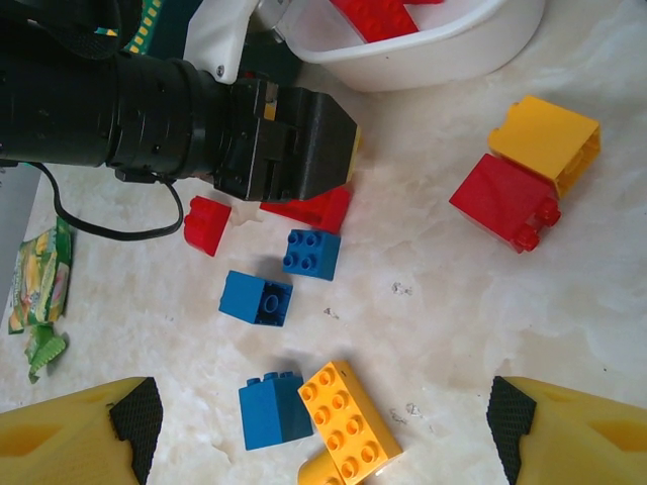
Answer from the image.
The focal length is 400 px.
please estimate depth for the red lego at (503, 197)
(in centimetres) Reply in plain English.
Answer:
The estimated depth of the red lego at (503, 197) from the camera is 19.5cm.
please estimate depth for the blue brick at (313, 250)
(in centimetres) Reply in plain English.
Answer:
The estimated depth of the blue brick at (313, 250) from the camera is 27.1cm.
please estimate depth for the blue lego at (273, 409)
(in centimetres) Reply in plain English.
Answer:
The estimated depth of the blue lego at (273, 409) from the camera is 24.6cm.
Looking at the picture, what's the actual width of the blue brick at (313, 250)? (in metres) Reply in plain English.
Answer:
The span of the blue brick at (313, 250) from edge to edge is 0.036m.
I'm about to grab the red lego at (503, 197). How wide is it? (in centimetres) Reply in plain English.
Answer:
Edge to edge, the red lego at (503, 197) spans 4.5cm.
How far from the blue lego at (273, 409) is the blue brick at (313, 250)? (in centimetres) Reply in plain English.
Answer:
From the blue brick at (313, 250) to the blue lego at (273, 409) it is 10.5cm.
